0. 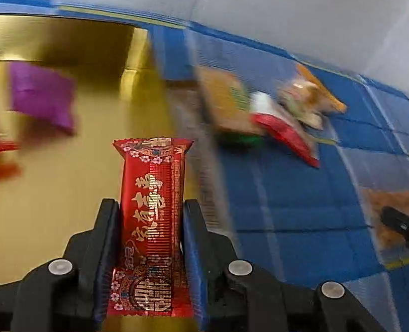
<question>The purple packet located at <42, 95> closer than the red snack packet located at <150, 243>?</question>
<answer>No</answer>
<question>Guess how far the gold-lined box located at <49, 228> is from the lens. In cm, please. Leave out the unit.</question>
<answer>18.1</answer>
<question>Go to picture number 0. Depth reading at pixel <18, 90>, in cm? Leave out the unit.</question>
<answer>19.3</answer>
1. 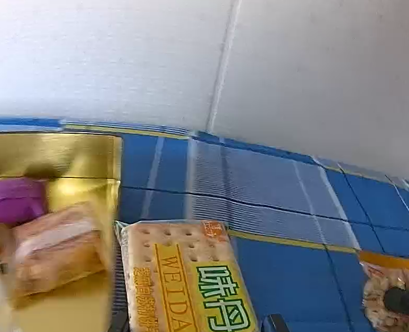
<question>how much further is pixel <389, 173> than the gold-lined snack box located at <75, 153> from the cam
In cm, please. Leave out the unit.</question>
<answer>17.7</answer>
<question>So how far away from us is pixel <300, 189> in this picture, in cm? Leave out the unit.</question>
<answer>37.2</answer>
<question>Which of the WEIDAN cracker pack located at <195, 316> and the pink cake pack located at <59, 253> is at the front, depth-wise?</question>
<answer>WEIDAN cracker pack</answer>
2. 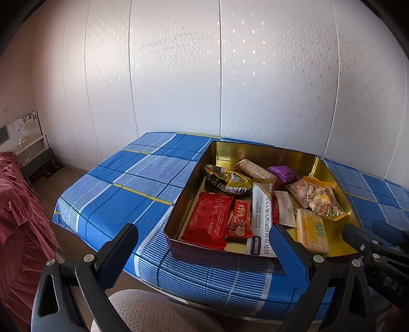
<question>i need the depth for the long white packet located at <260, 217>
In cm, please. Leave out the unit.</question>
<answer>22.8</answer>
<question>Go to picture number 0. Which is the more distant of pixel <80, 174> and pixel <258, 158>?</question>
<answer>pixel <258, 158></answer>
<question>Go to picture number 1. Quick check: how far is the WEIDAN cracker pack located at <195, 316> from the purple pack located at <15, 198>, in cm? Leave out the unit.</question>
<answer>21.2</answer>
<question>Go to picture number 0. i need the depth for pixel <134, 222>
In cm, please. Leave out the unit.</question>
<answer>10.5</answer>
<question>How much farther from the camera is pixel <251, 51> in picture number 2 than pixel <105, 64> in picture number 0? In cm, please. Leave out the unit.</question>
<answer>9.4</answer>
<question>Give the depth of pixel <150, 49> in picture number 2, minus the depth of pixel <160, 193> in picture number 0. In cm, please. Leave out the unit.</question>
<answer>35.6</answer>
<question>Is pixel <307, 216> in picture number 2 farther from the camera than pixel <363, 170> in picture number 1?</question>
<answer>No</answer>
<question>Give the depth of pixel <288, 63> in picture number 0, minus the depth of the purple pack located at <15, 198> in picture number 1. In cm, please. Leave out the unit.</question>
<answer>19.7</answer>
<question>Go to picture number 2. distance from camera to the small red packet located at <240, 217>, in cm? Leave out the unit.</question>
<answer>22.7</answer>
